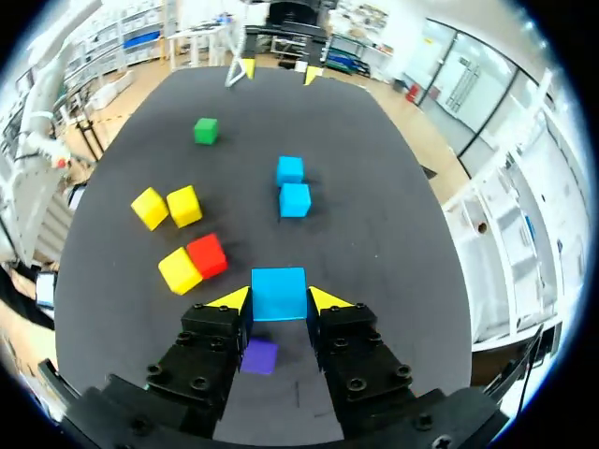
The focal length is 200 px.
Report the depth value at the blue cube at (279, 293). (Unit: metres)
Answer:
Roughly 0.11 metres
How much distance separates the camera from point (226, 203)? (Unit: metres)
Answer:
Roughly 0.23 metres
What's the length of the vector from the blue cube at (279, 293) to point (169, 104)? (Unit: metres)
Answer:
Roughly 0.45 metres
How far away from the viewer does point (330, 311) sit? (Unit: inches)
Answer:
Roughly 3 inches
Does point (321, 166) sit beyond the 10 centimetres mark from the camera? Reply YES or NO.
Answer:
YES
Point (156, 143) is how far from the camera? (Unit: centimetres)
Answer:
Roughly 27 centimetres
